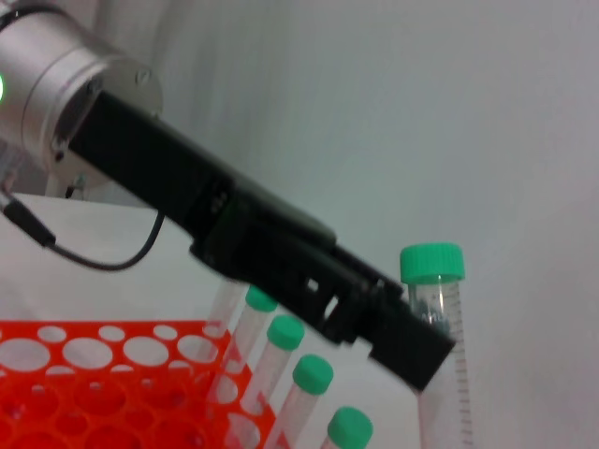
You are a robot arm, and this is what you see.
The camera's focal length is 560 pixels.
Measured from the camera, the surface at (329, 162) is 27 inches away.
The estimated depth of the surface at (31, 197) from the camera is 24 inches.
The range from the camera to the surface at (358, 364) is 23 inches.
The distance between the lens and the surface at (431, 186) is 22 inches.
The surface at (194, 366) has a depth from the camera of 15 inches.
Between the surface at (337, 79) and the surface at (480, 226), the one lying at greater depth is the surface at (337, 79).
